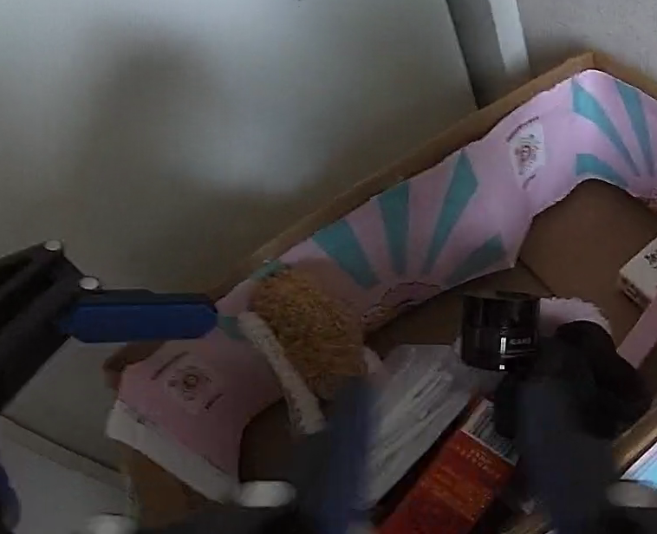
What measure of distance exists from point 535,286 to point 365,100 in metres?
0.143

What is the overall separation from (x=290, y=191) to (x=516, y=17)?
0.545 feet

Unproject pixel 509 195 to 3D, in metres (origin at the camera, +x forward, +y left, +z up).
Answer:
(0.267, -0.094, 0.038)

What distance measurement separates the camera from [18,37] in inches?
8.26

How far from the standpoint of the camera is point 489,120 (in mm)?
251

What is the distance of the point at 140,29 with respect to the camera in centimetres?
22.7

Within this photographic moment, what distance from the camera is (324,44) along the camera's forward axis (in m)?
0.263

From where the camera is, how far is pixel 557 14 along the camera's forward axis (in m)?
0.264

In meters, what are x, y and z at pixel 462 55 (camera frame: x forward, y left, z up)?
(0.299, -0.078, 0.130)

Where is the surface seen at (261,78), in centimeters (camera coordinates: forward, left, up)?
(26.5, 3.8, 9.7)

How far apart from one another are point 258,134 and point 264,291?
0.090 meters

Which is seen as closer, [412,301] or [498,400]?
[498,400]

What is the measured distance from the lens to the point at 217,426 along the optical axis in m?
0.275

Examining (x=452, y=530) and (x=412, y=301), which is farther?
(x=412, y=301)

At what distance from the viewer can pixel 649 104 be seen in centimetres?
21.8

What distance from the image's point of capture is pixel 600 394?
17.7cm

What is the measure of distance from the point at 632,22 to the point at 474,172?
11.5 cm

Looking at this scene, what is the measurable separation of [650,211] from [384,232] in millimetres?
160

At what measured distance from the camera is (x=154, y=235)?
301 millimetres

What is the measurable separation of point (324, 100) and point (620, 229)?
18.6cm

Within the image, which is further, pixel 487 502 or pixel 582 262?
pixel 582 262
